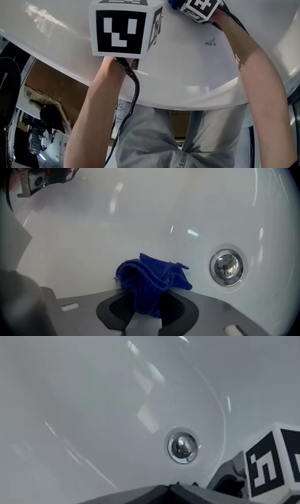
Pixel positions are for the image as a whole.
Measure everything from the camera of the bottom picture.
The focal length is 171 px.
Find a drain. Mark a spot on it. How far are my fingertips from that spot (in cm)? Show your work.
Where the fingertips would meet: at (181, 484), depth ≈ 11.0 cm
Drain: at (182, 448), depth ≈ 36.9 cm
Forward = object depth − fingertip depth = 36.9 − 11.0 = 25.9 cm
Right of the fingertips ≈ 2.0 cm
Down from the fingertips ≈ 3.9 cm
Distance = √(forward² + right² + down²) = √(25.9² + 2.0² + 3.9²) = 26.3 cm
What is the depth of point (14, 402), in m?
0.29
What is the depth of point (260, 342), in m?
0.33
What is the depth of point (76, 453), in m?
0.31
